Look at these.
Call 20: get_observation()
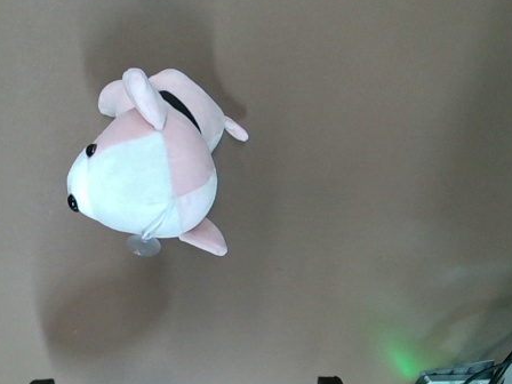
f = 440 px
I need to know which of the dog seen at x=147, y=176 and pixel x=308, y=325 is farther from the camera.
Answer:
pixel x=308, y=325
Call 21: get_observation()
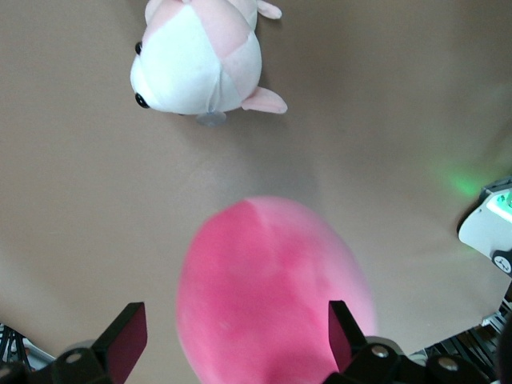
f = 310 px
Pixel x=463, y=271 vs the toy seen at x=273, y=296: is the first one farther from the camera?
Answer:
yes
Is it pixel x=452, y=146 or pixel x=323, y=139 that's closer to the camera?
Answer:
pixel x=323, y=139
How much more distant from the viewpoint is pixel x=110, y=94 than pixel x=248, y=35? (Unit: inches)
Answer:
5.3 inches
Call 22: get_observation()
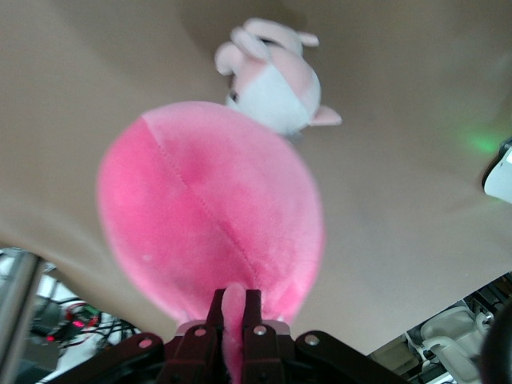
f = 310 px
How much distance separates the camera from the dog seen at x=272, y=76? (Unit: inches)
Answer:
13.0 inches
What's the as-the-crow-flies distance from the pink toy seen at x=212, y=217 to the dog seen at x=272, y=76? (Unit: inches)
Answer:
8.5 inches
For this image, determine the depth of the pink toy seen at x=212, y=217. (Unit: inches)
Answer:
6.7 inches
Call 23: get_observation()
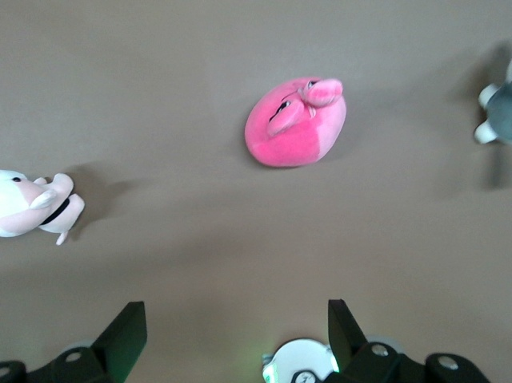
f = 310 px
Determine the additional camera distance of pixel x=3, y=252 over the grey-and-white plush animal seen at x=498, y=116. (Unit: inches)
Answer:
4.1 inches
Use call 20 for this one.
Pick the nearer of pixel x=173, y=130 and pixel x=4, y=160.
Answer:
pixel x=173, y=130
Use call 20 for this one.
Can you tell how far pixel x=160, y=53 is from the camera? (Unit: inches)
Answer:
16.8 inches
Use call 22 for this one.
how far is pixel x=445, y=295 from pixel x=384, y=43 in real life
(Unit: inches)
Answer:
41.2 inches
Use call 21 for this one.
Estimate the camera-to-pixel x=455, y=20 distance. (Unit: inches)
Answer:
17.3 inches
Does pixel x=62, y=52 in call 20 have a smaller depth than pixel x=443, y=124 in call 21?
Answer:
yes
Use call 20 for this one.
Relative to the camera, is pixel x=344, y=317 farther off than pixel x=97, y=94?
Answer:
yes
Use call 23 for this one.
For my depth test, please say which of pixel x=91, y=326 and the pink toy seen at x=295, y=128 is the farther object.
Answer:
pixel x=91, y=326
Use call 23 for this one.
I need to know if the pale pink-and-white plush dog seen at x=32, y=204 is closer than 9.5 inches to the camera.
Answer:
no
